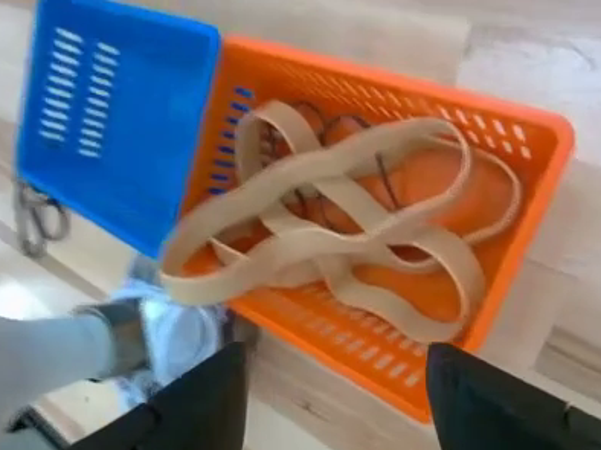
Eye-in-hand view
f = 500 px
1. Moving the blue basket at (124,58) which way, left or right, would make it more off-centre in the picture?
Left
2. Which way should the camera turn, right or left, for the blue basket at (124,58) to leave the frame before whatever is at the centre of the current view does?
Right
